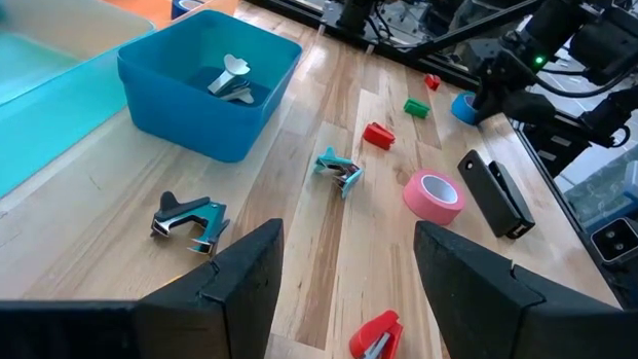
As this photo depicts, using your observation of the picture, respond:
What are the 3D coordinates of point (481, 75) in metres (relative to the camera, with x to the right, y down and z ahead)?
(0.244, -0.156, 0.498)

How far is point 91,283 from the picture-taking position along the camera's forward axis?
20.0cm

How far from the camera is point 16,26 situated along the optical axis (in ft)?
1.155

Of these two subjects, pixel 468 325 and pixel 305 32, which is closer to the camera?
pixel 468 325

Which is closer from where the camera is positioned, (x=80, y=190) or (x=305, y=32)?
(x=80, y=190)

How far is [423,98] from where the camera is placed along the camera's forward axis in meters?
0.609

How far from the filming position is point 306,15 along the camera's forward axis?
2.245 ft

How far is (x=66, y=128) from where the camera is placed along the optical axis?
25.1 cm

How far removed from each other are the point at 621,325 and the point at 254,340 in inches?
2.62

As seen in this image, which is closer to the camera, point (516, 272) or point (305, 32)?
point (516, 272)

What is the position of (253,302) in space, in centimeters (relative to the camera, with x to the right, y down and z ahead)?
(-1.5, 2.8, 7.4)

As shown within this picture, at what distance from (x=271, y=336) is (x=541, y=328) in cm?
18.7

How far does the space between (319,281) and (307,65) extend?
0.395m

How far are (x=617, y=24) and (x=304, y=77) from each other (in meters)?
0.400

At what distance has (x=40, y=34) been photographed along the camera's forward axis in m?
0.352

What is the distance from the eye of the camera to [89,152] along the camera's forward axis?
27.1cm

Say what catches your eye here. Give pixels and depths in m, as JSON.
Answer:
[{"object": "dark staple remover", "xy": [189, 216], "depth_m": 0.236}]

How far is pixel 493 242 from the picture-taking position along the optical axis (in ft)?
1.184
